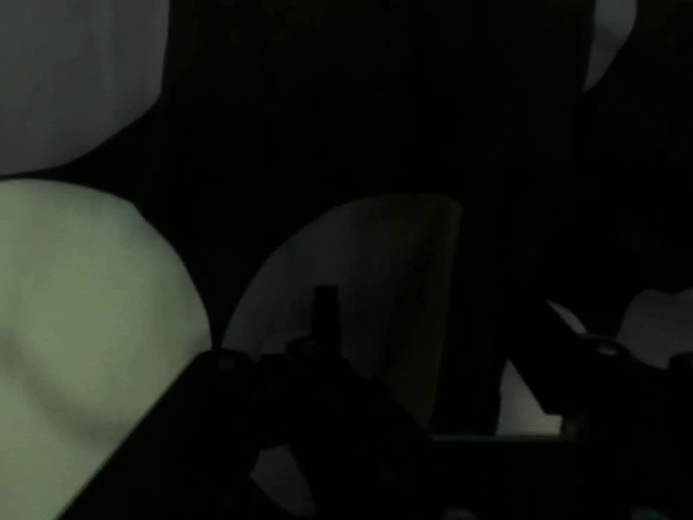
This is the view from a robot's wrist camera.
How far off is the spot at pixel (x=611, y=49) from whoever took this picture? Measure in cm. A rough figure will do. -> 19cm.
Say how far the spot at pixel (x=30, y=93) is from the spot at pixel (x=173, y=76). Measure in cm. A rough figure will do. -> 5cm.
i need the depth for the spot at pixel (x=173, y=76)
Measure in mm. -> 169mm.
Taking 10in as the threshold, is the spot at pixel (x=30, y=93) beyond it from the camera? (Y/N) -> N.
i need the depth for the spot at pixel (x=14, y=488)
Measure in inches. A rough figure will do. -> 7in.
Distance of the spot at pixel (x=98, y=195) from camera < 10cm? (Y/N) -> N.
